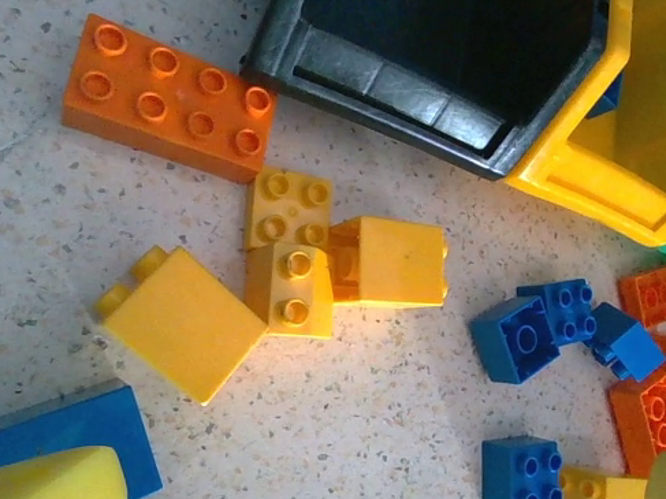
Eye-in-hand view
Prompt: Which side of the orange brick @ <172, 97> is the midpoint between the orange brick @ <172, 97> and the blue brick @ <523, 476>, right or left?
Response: Right

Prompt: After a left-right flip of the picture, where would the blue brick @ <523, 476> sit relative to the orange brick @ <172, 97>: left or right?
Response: Left

